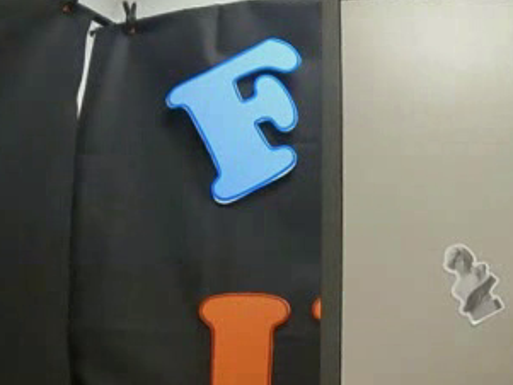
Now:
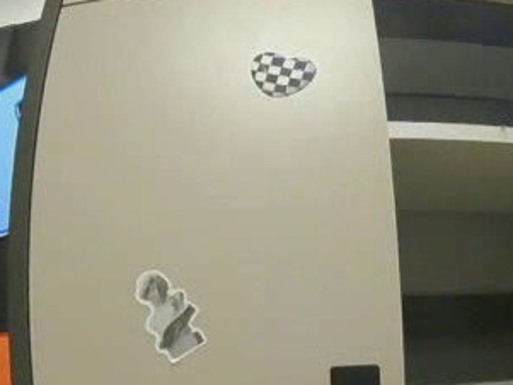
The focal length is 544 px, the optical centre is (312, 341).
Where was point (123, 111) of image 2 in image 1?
[424, 102]
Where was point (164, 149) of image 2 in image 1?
[465, 138]
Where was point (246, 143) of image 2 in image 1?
out of view
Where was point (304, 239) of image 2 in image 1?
out of view
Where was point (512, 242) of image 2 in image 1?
out of view
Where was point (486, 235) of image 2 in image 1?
out of view
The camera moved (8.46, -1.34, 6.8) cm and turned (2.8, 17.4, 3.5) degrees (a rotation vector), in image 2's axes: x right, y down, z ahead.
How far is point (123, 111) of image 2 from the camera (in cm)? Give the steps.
Match in image 1: (424, 102)
Lens distortion: too large to triangulate
Depth by eye ≈ 32.4 cm
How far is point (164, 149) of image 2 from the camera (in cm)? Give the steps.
Match in image 1: (465, 138)
Lens distortion: too large to triangulate
Depth by eye ≈ 32.7 cm
